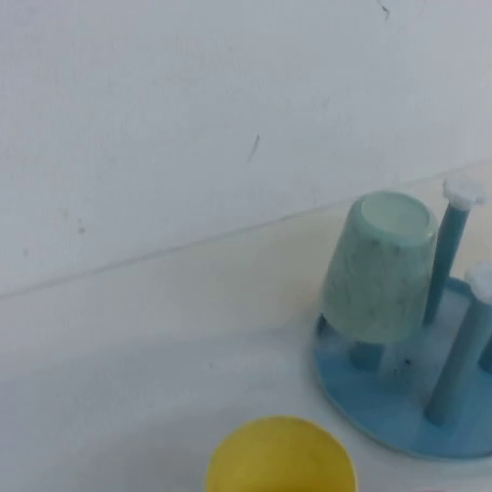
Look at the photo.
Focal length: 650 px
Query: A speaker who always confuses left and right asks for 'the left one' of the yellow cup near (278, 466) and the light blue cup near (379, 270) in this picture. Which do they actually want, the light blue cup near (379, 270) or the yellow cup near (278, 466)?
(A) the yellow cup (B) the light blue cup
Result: B
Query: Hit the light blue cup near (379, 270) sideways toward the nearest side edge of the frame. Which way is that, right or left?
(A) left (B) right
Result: B
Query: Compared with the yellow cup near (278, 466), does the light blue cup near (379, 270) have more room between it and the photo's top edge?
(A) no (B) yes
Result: A
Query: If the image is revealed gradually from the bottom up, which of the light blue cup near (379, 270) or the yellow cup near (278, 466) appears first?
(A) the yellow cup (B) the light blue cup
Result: A
